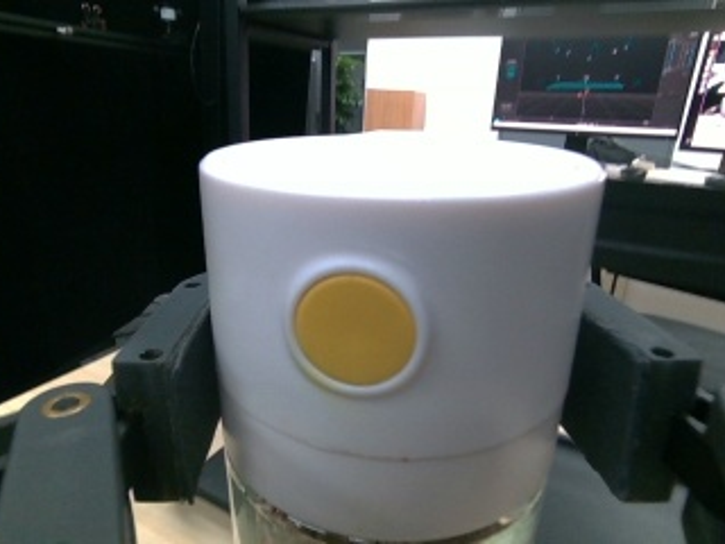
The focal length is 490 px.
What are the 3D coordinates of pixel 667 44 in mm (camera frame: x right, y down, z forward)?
(962, -720, 1602)

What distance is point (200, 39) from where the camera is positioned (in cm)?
152.8

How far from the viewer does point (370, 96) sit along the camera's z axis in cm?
473.9

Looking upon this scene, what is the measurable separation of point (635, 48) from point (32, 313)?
1995 millimetres

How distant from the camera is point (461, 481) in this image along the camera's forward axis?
0.065 metres

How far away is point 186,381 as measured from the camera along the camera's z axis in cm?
7.1

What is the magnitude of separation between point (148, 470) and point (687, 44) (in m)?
1.976

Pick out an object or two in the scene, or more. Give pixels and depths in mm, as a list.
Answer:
- round yellow button [356, 332]: 58 mm

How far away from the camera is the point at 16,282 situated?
47.77 inches

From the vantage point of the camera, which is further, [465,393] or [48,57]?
[48,57]

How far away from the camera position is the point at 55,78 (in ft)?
3.917

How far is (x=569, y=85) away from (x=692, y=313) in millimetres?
863

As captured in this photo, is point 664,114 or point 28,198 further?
point 664,114

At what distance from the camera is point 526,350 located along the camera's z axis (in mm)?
64

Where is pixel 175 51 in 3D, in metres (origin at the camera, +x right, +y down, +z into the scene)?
(-0.585, -0.691, 1.505)

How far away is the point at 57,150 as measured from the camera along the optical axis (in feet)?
4.072

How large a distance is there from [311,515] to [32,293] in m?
1.473

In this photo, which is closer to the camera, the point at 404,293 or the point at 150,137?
the point at 404,293
